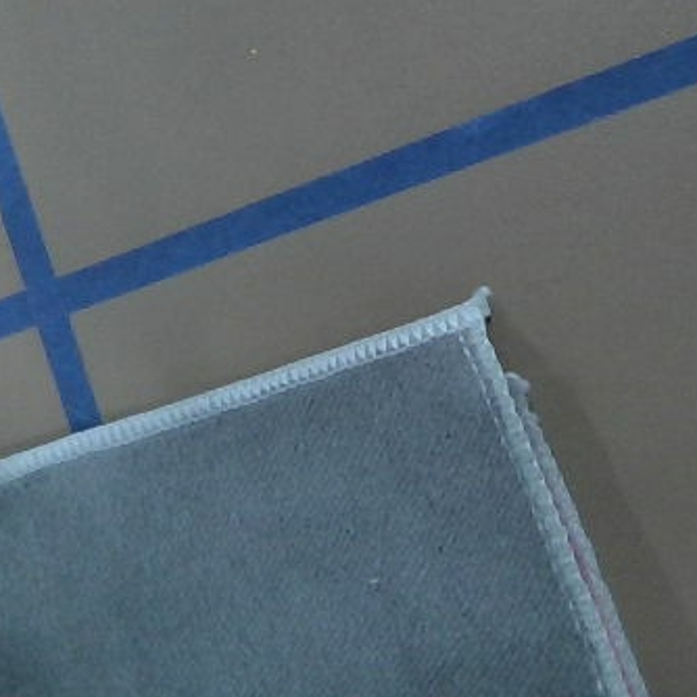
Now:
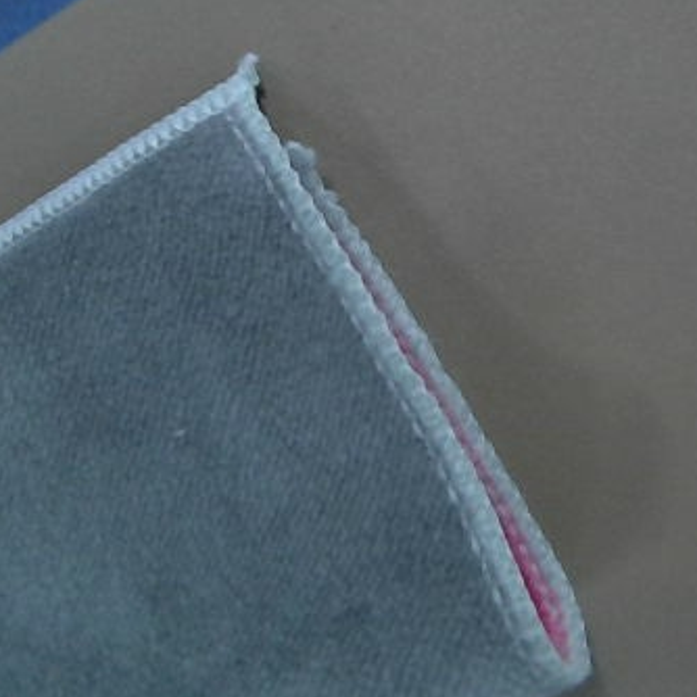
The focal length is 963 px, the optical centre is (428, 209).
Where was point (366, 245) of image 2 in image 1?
[554, 461]
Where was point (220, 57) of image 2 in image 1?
[459, 283]
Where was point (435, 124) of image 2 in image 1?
[626, 375]
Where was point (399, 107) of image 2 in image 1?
[599, 356]
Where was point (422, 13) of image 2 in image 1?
[632, 286]
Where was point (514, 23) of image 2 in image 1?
out of view
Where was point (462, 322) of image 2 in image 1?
[618, 538]
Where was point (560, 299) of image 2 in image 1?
out of view
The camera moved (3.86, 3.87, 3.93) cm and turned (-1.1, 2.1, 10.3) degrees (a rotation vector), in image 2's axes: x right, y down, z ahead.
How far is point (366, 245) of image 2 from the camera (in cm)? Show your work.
Same point in image 1: (554, 461)
Lens distortion: small
Corrected for the turn = (554, 461) rotated by (1.1, -2.1, -10.3) degrees = (559, 417)
Parallax in x = 559 - 366 = 193 px
Pixels from centre = 559 - 428 = 131 px
Depth = (focal length * move right - pixels from centre * move ahead) / parallax = (963 * 3.86 - 131 * 3.93) / 193 = (3717.18 - 514.83) / 193 = 3202.35 / 193 = 16.6 cm
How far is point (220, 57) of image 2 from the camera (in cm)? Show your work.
Same point in image 1: (459, 283)
Lens distortion: small
Corrected for the turn = (459, 283) rotated by (1.1, -2.1, -10.3) degrees = (435, 261)
Parallax in x = 435 - 220 = 215 px
Pixels from centre = 435 - 428 = 7 px
Depth = (focal length * move right - pixels from centre * move ahead) / parallax = (963 * 3.86 - 7 * 3.93) / 215 = (3717.18 - 27.51) / 215 = 3689.67 / 215 = 17.2 cm
